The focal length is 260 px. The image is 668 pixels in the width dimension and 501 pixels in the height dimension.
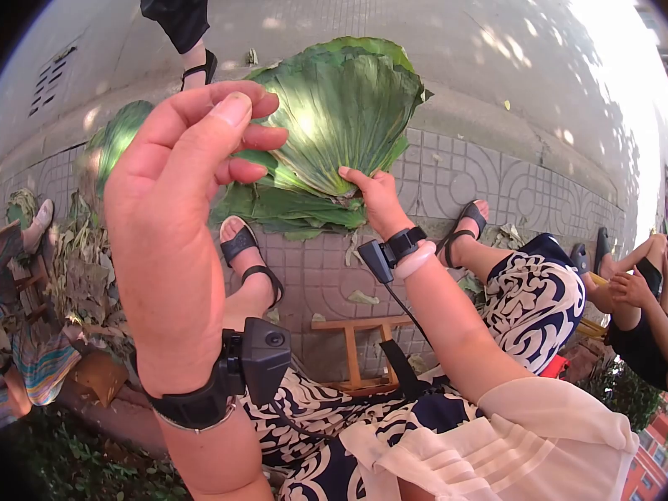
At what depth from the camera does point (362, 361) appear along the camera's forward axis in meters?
0.762

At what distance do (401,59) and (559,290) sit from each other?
39.7 cm

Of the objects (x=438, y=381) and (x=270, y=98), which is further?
(x=438, y=381)

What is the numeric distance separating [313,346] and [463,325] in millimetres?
515

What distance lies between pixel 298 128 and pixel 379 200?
0.184 m

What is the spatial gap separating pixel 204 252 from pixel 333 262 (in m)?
0.593

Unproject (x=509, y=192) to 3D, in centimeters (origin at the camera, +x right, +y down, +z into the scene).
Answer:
(57.9, -19.8, 68.9)

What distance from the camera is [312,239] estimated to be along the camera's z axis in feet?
2.155

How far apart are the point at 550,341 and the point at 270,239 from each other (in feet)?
2.048

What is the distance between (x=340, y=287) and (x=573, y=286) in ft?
1.826

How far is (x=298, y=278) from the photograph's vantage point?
674mm

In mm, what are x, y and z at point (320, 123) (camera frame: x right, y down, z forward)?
(-24, -211, 389)

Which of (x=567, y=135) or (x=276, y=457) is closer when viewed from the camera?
(x=276, y=457)

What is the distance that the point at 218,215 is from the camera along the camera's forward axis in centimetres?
59.1

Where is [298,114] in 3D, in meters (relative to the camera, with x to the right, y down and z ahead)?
(-0.061, -0.227, 0.384)

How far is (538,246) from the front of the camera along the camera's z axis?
1.047 feet

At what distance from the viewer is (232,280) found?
2.106 feet

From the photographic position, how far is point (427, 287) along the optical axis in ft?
1.106

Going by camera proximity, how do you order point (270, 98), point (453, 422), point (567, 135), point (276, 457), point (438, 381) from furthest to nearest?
point (567, 135) > point (438, 381) > point (276, 457) > point (453, 422) > point (270, 98)

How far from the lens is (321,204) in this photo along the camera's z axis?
58.6 centimetres

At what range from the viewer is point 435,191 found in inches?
26.06

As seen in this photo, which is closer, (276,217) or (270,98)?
(270,98)

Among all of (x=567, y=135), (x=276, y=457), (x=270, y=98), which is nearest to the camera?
(x=270, y=98)
